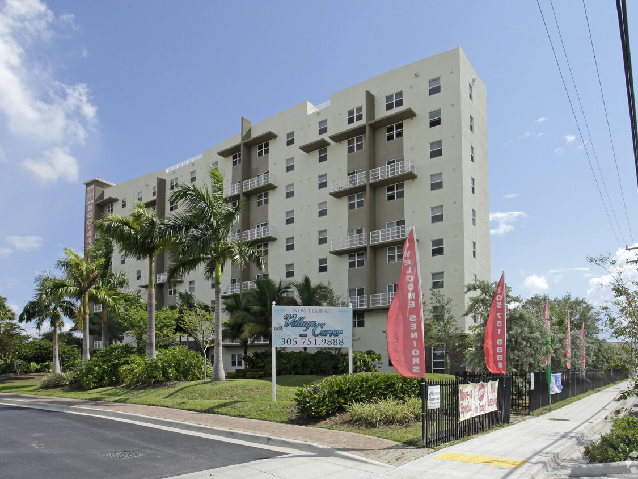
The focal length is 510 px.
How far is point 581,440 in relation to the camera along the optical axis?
1313 cm

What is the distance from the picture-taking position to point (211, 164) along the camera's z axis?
49.0 meters

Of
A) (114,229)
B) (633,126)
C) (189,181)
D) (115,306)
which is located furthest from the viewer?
(189,181)

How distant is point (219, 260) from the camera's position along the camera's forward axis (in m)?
23.6

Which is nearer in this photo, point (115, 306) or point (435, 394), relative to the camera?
point (435, 394)

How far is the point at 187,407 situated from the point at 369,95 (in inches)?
1195

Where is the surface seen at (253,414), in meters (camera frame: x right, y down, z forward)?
(-1.96, 5.21, 15.08)

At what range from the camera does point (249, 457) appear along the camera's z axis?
32.4 ft

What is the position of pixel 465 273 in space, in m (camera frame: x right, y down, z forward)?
(10.01, 2.29, 34.51)

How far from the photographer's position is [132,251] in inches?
964

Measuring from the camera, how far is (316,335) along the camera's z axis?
18688mm

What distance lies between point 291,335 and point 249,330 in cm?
1815

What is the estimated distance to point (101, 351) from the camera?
27.5m

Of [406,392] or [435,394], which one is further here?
[406,392]

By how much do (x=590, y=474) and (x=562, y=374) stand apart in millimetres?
17320

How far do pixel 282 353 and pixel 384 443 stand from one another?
85.2 ft

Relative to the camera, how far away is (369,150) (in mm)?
39438

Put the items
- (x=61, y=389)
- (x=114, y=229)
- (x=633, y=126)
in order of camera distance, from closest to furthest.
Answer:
(x=633, y=126)
(x=114, y=229)
(x=61, y=389)

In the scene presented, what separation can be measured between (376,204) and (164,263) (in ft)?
92.6

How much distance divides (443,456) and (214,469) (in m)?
4.40

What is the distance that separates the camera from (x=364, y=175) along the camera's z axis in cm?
3969

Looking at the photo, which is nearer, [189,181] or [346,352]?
[346,352]

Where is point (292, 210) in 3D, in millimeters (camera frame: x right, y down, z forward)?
(-2376, -2563, 45186)
